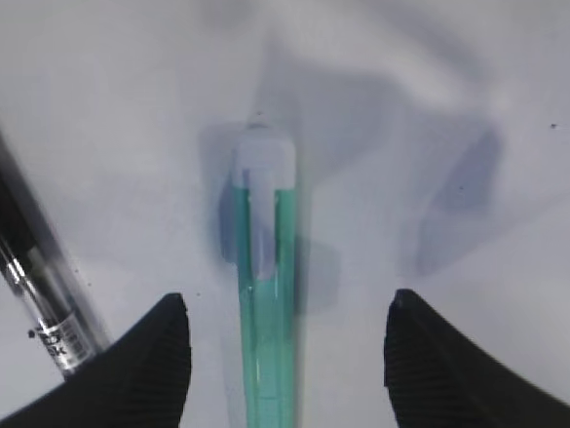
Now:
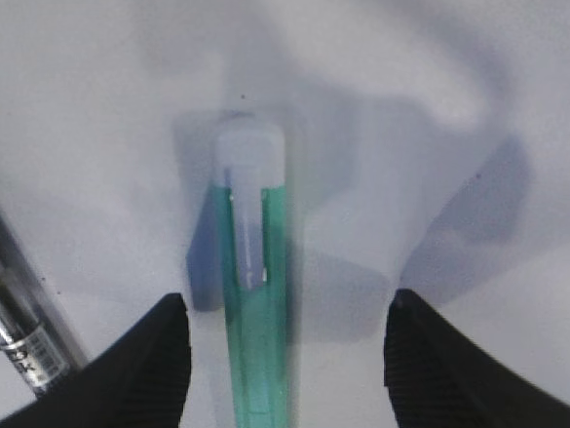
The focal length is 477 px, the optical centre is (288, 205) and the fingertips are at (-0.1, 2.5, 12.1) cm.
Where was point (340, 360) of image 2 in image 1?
[342, 347]
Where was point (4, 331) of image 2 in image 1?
[40, 317]
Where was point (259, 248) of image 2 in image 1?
[272, 245]
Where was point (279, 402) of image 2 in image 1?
[286, 387]
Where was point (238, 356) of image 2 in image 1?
[249, 342]
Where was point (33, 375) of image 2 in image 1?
[64, 359]
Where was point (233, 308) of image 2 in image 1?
[246, 300]
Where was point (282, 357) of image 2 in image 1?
[289, 343]
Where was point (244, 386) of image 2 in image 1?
[254, 371]
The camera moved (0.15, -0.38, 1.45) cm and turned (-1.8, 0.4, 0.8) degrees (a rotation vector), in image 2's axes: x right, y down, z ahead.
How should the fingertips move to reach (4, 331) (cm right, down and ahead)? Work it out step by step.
In image 1: (40, 317)
Lens distortion: small
Without the rotation = (40, 317) rotated by (1.8, -0.4, -0.8) degrees = (39, 305)
Parallax in x = 39 - 4 = 35 px
Pixels from centre = 39 - 288 = -249 px
Depth = (focal length * move right - pixels from centre * move ahead) / parallax = (477 * 0.15 - (-249) * 1.45) / 35 = (71.55 - (-361.05)) / 35 = 432.6 / 35 = 12.4 cm
Right of the camera = (x - centre x) * depth / focal length = (4 - 288) * 12.4 / 477 = -7.4 cm
Down from the camera = (y - centre y) * depth / focal length = (331 - 205) * 12.4 / 477 = 3.3 cm
From the fingertips = (right, down, depth) - fingertips = (-7.4, 3.3, 12.4) - (-0.1, 2.5, 12.1) = (-7.3, 0.8, 0.3) cm
Would closing now pinch that exact spot? no
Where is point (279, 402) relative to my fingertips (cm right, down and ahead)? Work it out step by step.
In image 1: (286, 387)
Lens distortion: small
Without the rotation = (286, 387) rotated by (1.8, -0.4, -0.8) degrees = (285, 370)
Parallax in y = 370 - 402 = -32 px
Pixels from centre = 370 - 205 = 165 px
Depth = (focal length * move down - pixels from centre * move ahead) / parallax = (477 * (-0.38) - 165 * 1.45) / (-32) = (-181.26 - 239.25) / (-32) = -420.51 / (-32) = 13.1 cm
Right of the camera = (x - centre x) * depth / focal length = (279 - 288) * 13.1 / 477 = -0.2 cm
Down from the camera = (y - centre y) * depth / focal length = (402 - 205) * 13.1 / 477 = 5.4 cm
From the fingertips = (right, down, depth) - fingertips = (-0.2, 5.4, 13.1) - (-0.1, 2.5, 12.1) = (-0.1, 2.9, 1.0) cm
Would closing now pinch that exact spot? no
